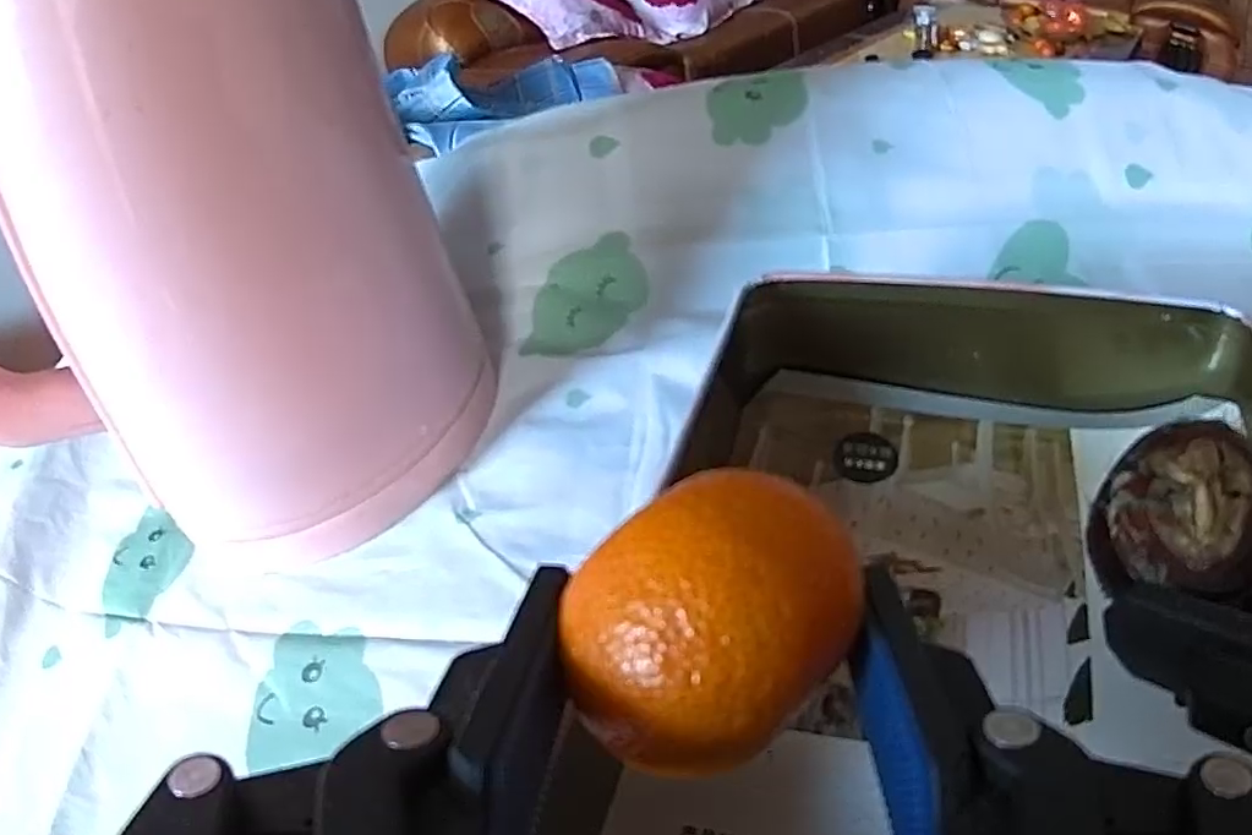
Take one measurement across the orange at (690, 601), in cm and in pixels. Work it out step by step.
Actual size ≈ 3.4 cm
Edges: (618, 529), (797, 708)
Apparent size = √((797 - 618)² + (708 - 529)²) = 253 px
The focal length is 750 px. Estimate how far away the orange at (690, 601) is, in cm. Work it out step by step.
Depth = focal length · actual size / apparent size = 750 · 3.4 / 253 = 10.1 cm
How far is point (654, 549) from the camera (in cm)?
9.7
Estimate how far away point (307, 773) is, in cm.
7.2
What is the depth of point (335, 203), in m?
0.186
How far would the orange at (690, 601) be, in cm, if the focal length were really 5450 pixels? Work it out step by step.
Depth = focal length · actual size / apparent size = 5450 · 3.4 / 253 = 73.2 cm
